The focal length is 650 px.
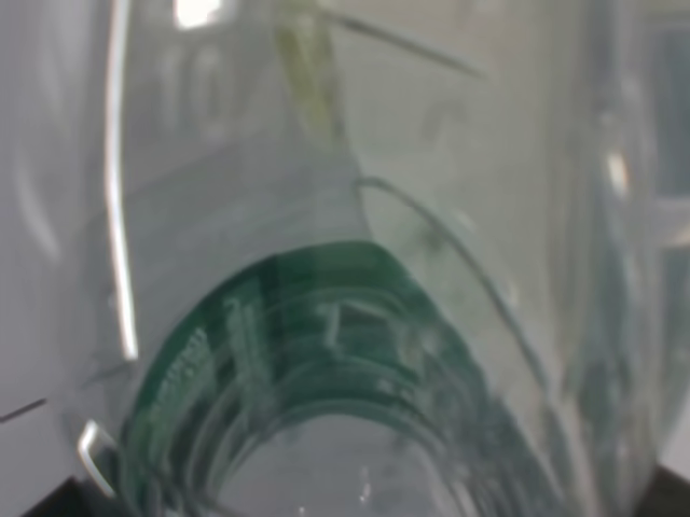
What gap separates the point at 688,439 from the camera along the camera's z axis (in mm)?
284

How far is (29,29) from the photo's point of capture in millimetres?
310
